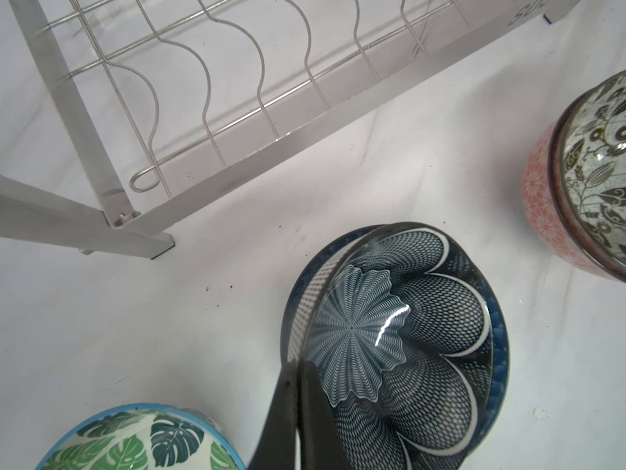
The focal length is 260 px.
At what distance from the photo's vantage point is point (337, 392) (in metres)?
0.129

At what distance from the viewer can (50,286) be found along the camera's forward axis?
0.615 feet

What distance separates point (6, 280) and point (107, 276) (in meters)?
0.075

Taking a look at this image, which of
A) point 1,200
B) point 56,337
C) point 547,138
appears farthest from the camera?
point 56,337

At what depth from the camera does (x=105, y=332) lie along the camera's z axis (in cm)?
18.6

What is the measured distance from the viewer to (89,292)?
0.619 ft

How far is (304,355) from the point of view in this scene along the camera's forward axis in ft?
0.308

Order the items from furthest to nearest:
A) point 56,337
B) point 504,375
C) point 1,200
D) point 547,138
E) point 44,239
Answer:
point 56,337, point 547,138, point 504,375, point 44,239, point 1,200

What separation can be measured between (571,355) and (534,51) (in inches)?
8.98

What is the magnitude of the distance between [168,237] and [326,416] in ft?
0.550

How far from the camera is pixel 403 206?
0.678 ft

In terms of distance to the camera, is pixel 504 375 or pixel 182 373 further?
pixel 182 373

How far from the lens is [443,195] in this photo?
20.9 cm

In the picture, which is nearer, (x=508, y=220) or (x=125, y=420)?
(x=125, y=420)

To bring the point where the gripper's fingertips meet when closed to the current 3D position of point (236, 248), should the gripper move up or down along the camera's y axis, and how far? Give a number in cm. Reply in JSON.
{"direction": "up", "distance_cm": 3.9}

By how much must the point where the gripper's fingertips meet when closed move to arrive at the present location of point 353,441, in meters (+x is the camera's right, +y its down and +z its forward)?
(0.024, 0.039, 0.027)

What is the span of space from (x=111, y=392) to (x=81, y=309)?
6.0 cm

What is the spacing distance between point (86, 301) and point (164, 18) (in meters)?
0.219

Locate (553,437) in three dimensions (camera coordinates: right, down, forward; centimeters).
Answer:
(16.6, 13.1, 19.6)

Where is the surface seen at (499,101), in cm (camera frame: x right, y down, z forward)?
(15.2, -10.2, 22.2)

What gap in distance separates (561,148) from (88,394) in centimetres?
33.3

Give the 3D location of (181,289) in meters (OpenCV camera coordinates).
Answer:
(-0.099, 0.038, 0.193)

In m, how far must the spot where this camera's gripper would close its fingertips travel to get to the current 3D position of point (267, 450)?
0.035

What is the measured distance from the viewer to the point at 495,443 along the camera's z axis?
7.62 inches

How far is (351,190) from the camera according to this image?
0.678 ft

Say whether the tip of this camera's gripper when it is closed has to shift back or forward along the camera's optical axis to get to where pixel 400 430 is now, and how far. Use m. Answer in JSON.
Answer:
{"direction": "forward", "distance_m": 0.043}

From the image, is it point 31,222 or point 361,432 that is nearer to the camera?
point 31,222
